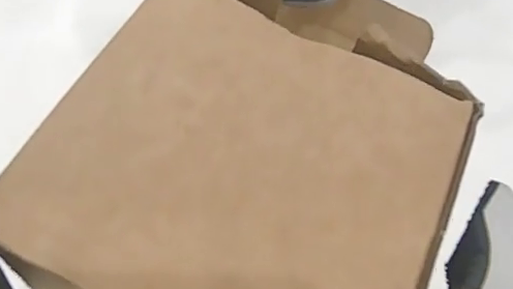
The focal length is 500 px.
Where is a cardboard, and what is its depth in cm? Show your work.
Pixel: (237, 196)
Opposite edges: (79, 77), (429, 272)
Apparent size = √((429 − 79)² + (272 − 77)²) = 401 px
Actual size ≈ 8.3 cm
Distance from the camera = focal length × actual size / apparent size = 500 × 8.3 / 401 = 10.3 cm
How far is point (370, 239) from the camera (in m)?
0.098
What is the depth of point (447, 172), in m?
0.110
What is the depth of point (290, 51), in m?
0.120
